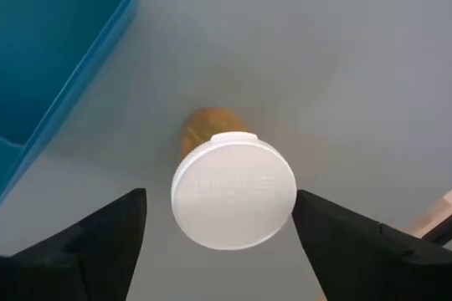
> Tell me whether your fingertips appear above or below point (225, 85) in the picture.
Below
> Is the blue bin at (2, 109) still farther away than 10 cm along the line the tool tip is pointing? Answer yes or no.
No
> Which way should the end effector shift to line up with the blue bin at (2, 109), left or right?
left
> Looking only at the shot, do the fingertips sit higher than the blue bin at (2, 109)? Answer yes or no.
No
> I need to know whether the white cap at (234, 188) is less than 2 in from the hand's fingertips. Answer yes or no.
Yes
